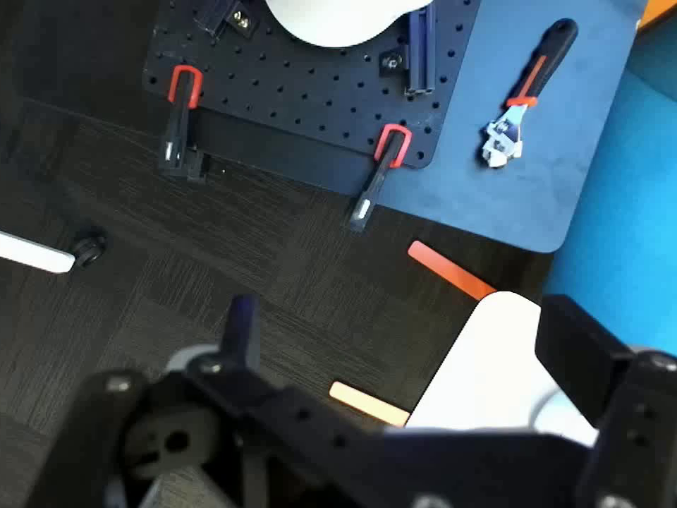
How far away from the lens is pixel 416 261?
132.2 cm

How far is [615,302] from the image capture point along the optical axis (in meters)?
0.890

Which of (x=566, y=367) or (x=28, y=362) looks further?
(x=28, y=362)

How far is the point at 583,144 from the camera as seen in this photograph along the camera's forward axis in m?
0.538

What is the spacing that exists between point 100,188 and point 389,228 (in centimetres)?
75.4

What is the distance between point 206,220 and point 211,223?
0.048 feet

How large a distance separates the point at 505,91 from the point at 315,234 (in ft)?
2.695

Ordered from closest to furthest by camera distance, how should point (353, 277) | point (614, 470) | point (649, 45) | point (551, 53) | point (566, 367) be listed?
point (614, 470) → point (566, 367) → point (551, 53) → point (649, 45) → point (353, 277)

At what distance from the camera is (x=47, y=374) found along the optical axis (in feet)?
4.355

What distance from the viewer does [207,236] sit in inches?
51.56

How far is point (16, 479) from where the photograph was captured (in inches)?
53.46

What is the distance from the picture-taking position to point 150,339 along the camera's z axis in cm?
132.2

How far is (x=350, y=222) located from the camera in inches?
20.16

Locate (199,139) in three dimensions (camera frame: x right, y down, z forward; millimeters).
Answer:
(-147, -121, 535)

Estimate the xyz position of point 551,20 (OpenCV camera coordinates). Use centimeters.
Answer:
(20.8, -23.0, 52.8)

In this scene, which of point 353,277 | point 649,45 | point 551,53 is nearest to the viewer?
point 551,53

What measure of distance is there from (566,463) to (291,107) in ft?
1.554

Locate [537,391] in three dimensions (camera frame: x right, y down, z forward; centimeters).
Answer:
(26.1, 18.2, 70.8)

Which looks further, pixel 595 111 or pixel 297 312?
pixel 297 312

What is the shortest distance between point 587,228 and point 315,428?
0.916m

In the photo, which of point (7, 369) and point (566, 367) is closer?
point (566, 367)

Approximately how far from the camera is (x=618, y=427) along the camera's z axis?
92mm

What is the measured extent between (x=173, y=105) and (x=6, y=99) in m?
1.083
